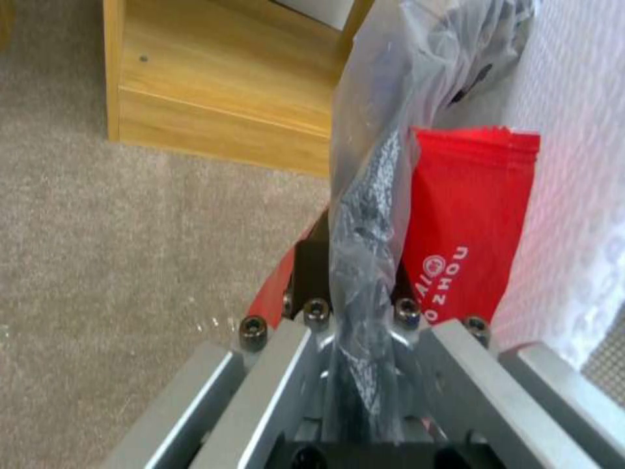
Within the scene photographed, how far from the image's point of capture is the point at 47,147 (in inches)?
19.59

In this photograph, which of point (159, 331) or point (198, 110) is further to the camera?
point (198, 110)

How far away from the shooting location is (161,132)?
56.4 cm

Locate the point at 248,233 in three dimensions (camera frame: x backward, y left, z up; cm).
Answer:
(-59.3, 11.9, 0.0)

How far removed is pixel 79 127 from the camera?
538 millimetres

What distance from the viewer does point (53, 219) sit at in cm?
45.4

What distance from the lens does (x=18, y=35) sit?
571 mm

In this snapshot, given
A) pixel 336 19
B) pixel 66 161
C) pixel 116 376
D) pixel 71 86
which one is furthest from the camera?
pixel 336 19

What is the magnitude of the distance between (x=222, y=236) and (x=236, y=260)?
0.042m

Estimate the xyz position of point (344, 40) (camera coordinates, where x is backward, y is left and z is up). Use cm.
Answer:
(-94.1, -9.5, 43.1)

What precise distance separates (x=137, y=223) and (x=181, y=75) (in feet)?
0.698

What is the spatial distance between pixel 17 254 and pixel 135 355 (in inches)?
7.24

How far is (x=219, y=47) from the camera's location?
0.658m

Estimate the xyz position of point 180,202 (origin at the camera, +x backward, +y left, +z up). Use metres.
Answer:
(-0.556, 0.232, 0.041)

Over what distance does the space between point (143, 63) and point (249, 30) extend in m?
0.281

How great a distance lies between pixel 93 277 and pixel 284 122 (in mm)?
385

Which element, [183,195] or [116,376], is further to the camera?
[183,195]

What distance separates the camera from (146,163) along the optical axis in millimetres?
561

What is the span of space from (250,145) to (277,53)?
8.60 inches

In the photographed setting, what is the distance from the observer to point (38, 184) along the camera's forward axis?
1.531 ft

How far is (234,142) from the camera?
62.1cm

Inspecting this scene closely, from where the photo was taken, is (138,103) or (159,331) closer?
(159,331)

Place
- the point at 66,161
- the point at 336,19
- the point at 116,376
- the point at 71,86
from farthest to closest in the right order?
the point at 336,19, the point at 71,86, the point at 66,161, the point at 116,376
